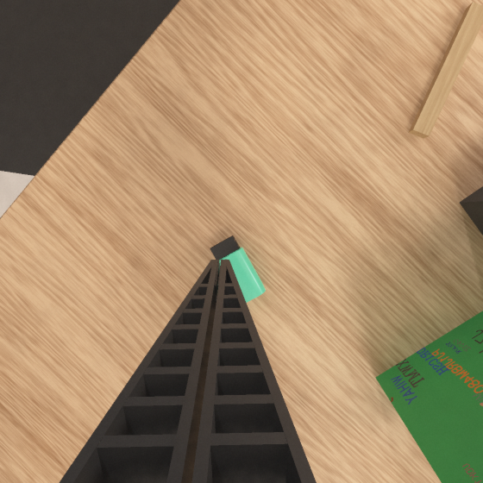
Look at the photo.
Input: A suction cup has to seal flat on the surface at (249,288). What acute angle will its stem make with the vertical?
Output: 2°
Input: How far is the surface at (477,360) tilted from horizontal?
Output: 90°
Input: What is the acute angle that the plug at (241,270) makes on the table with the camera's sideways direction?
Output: 61°
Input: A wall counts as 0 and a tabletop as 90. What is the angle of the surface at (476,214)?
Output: 0°
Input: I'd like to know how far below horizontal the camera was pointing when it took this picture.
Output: 83°
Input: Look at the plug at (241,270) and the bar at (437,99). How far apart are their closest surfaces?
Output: 13.1 cm
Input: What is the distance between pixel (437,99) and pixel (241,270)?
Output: 16.1 cm
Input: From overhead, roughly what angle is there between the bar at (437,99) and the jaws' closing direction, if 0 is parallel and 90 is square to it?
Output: 67°
